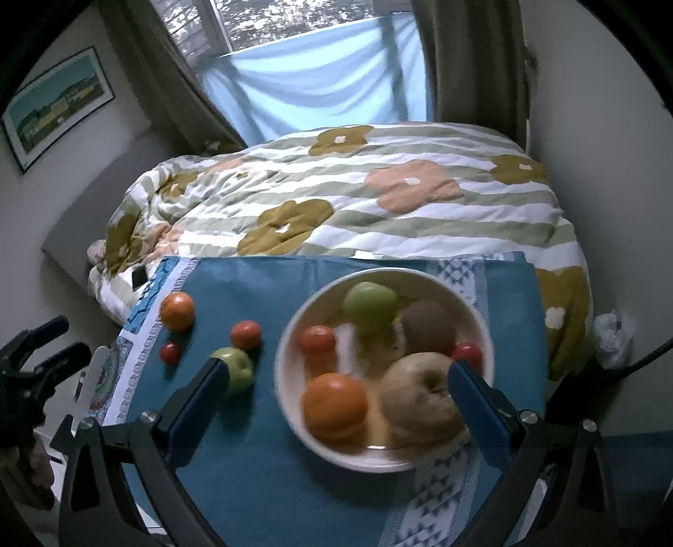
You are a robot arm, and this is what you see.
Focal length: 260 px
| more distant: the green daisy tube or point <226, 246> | No green daisy tube in view |
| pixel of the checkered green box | No checkered green box visible |
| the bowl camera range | 8.7 inches |
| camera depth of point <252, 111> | 50.3 inches |
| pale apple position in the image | <421, 391> |
